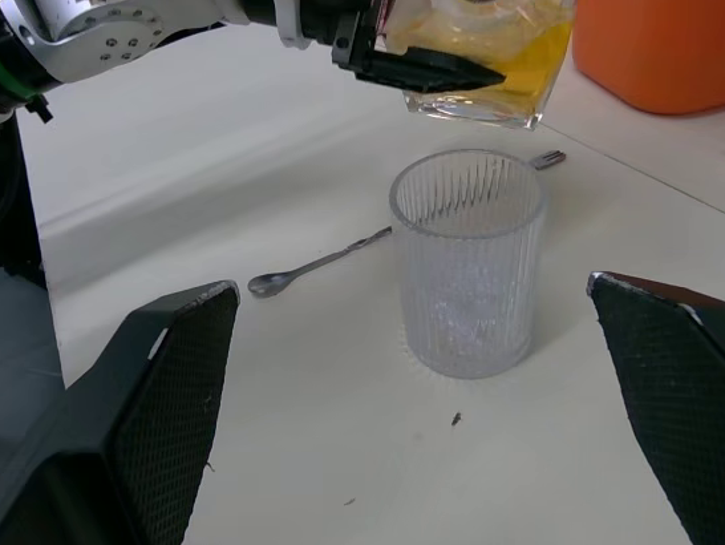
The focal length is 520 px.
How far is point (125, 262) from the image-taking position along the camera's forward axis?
361 millimetres

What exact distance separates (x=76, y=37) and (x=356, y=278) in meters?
0.199

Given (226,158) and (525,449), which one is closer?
(525,449)

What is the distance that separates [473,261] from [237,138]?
1.061 feet

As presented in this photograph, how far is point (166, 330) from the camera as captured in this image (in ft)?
0.235

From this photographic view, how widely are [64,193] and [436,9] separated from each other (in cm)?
35.5

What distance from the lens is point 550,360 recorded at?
267mm

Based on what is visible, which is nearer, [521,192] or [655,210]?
[521,192]

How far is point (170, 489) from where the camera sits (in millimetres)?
71

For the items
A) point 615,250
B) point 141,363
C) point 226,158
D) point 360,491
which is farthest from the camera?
point 226,158

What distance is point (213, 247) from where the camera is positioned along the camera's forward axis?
0.363m

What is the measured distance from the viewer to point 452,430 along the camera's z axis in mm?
247

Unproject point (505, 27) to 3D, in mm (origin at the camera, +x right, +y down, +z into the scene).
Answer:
(63, -109, 227)

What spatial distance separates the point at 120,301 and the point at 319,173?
175 mm

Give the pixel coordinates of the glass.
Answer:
(472, 262)

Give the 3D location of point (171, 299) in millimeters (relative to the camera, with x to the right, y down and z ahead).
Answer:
(-31, 4, 84)

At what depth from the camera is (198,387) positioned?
0.081m

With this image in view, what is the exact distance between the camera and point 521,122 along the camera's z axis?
0.878 ft
